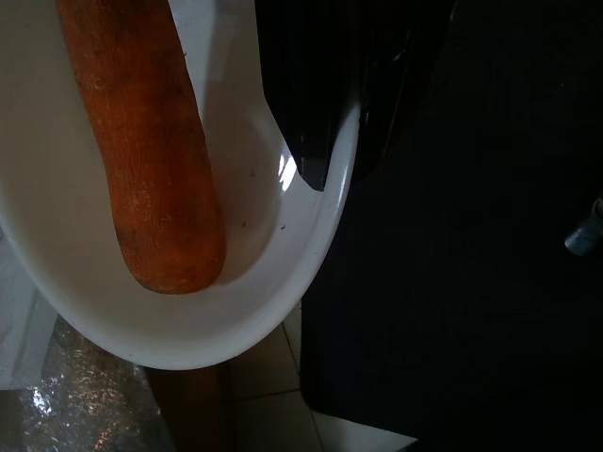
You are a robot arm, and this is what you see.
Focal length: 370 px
Estimate depth: the carrot at x=150, y=150.

about 10.1 centimeters

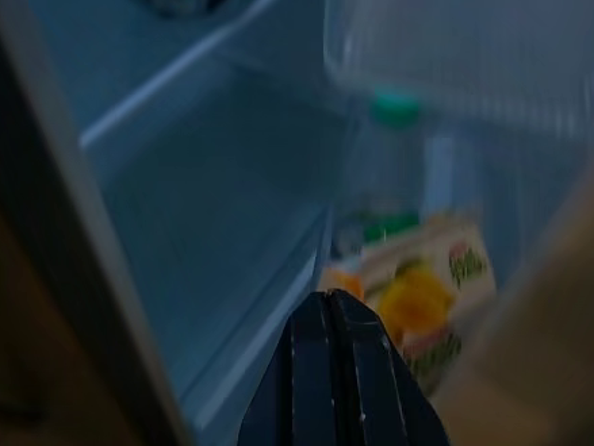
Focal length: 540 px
Estimate depth: the juice carton at x=421, y=295.

about 23.7 centimeters

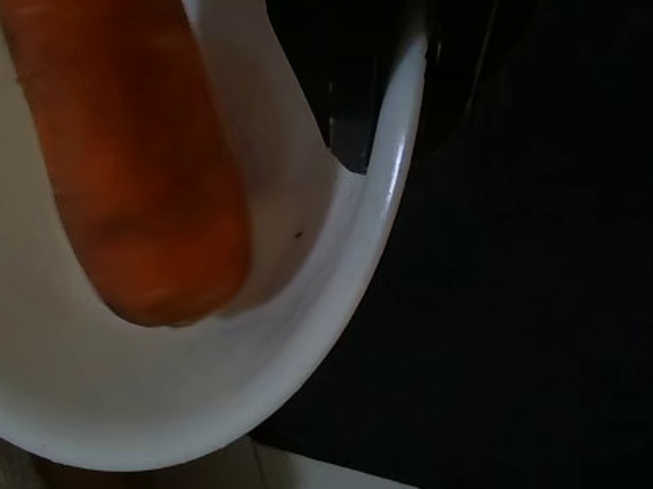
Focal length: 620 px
Estimate depth: pixel x=357, y=157.

about 8.4 centimeters

